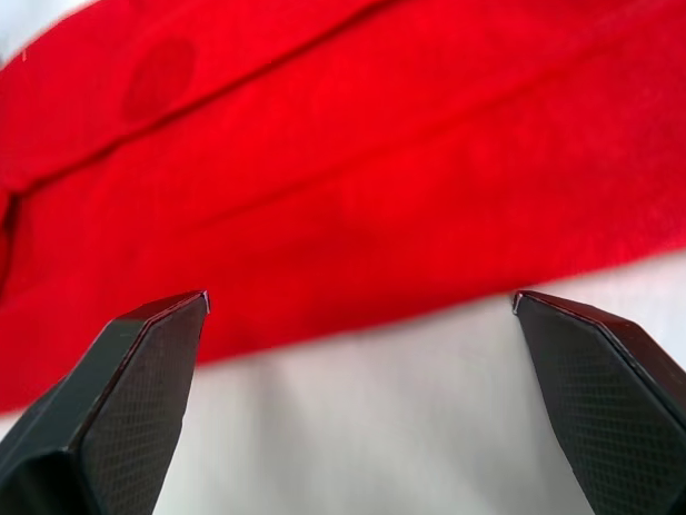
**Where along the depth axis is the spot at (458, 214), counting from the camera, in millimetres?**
108 mm

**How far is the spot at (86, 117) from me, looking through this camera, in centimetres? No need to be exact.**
21 cm

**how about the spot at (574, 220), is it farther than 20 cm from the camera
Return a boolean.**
false

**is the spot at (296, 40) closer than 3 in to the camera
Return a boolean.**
false

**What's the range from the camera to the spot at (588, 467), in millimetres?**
73 mm

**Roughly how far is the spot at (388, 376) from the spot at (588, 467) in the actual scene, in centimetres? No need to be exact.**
5 cm

